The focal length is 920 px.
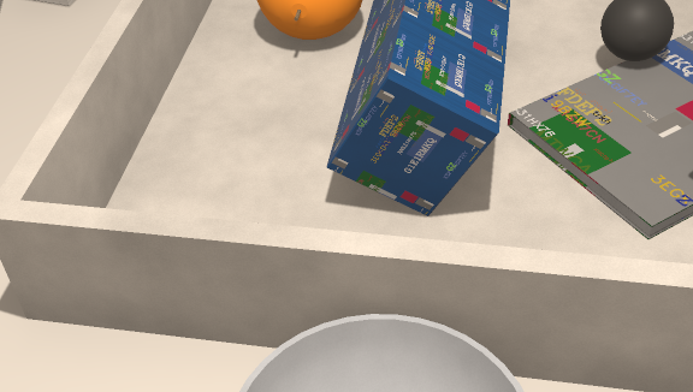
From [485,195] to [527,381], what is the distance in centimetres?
12.8

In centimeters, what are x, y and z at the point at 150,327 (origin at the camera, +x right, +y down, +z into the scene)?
(-10.0, 6.7, 46.5)

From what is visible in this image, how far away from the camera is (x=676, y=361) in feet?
1.355

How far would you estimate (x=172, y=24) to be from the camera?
61.9 cm

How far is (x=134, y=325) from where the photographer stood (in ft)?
1.530

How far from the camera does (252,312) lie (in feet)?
1.449

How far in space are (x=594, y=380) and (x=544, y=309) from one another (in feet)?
0.181

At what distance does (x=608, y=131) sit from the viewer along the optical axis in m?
0.550

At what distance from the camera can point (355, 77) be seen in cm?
55.2

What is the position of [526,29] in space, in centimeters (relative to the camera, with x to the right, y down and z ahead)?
(12.7, -11.8, 65.2)

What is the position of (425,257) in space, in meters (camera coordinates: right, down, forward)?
(0.034, 0.027, 0.398)

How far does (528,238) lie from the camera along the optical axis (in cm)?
50.3

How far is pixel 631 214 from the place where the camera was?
507 millimetres

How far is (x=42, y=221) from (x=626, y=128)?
33.8 centimetres

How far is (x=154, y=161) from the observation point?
0.563 meters
